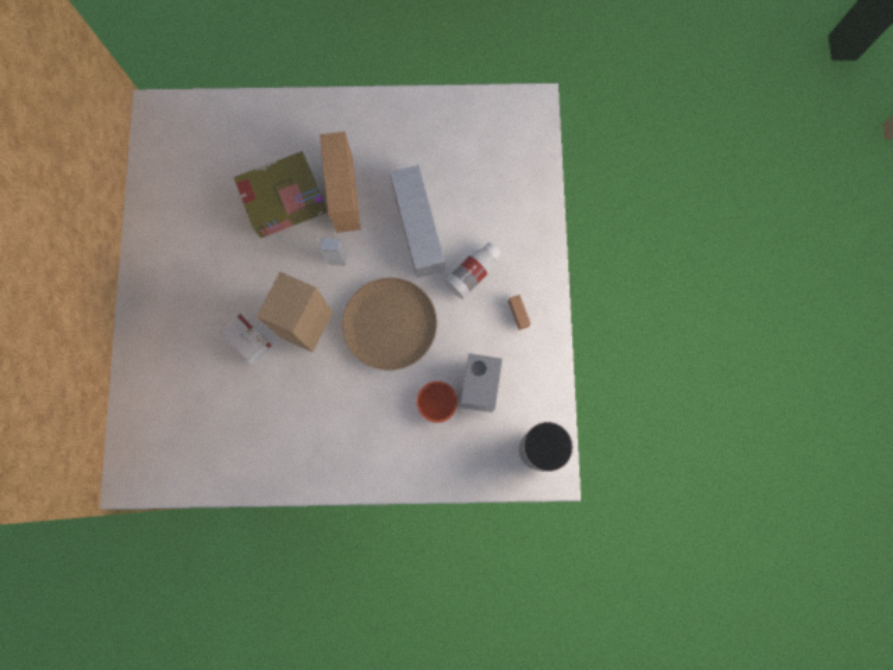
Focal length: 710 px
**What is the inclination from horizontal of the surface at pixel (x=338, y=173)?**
0°

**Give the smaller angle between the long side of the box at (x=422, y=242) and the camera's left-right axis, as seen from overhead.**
75°

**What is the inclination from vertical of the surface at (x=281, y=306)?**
90°

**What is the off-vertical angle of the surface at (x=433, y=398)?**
90°

